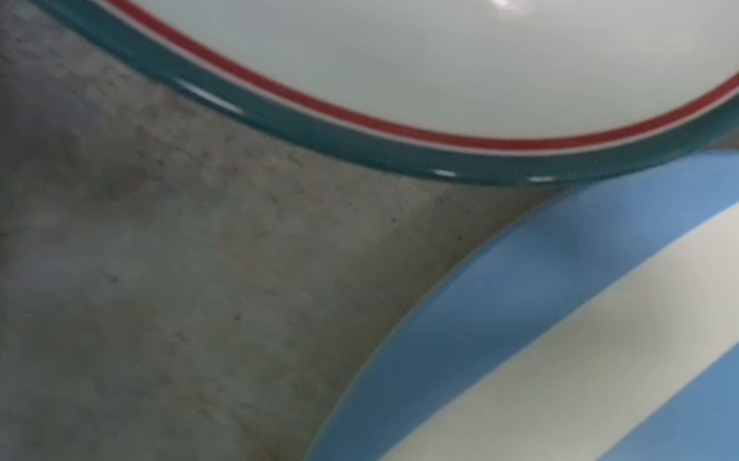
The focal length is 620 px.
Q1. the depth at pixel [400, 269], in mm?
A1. 120

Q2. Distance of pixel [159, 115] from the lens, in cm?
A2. 11.1

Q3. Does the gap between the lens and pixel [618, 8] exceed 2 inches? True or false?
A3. True.

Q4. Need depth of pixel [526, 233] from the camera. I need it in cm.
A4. 11.6

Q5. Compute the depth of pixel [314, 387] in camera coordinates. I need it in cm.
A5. 11.9

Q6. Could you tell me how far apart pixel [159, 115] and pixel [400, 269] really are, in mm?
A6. 45

